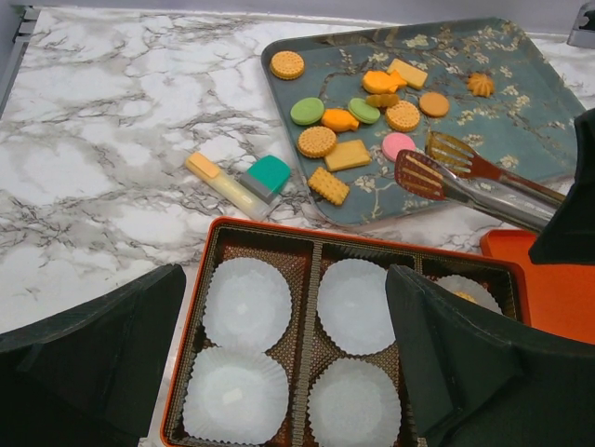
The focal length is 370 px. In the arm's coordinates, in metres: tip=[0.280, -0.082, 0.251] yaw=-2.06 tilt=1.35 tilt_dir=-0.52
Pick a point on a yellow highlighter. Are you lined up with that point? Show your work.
Yellow highlighter: at (203, 168)
Spot straight below the gripper: (267, 353)
Offset right in the picture ~ -0.082 m
Offset up in the picture ~ 0.205 m
Picture right, in the arm's axes = (cos(yaw), sin(yaw)) = (cos(-2.06), sin(-2.06)) = (-0.470, -0.883)
Picture up, in the arm's axes = (-sin(yaw), cos(yaw)) = (0.883, -0.470)
Move = offset right * picture right + offset up * picture up = -0.082 * (-0.470, -0.883) + 0.205 * (0.883, -0.470) = (0.220, -0.024) m
New position = tip + move = (0.280, -0.082) + (0.220, -0.024) = (0.500, -0.106) m
Distance to move = sqrt(0.220**2 + (-0.024)**2) = 0.221 m
Lined up (within 0.02 m)? 0.221 >= 0.02, so no
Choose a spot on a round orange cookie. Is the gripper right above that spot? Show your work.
Round orange cookie: at (403, 116)
Spot straight below the gripper: (267, 353)
Offset right in the picture ~ 0.171 m
Offset up in the picture ~ 0.304 m
Picture right, in the arm's axes = (cos(yaw), sin(yaw)) = (cos(-2.06), sin(-2.06)) = (-0.470, -0.883)
Picture up, in the arm's axes = (-sin(yaw), cos(yaw)) = (0.883, -0.470)
Move = offset right * picture right + offset up * picture up = 0.171 * (-0.470, -0.883) + 0.304 * (0.883, -0.470) = (0.188, -0.294) m
New position = tip + move = (0.280, -0.082) + (0.188, -0.294) = (0.468, -0.376) m
Distance to move = sqrt(0.188**2 + (-0.294)**2) = 0.349 m
Lined up (within 0.02 m)? 0.349 >= 0.02, so no
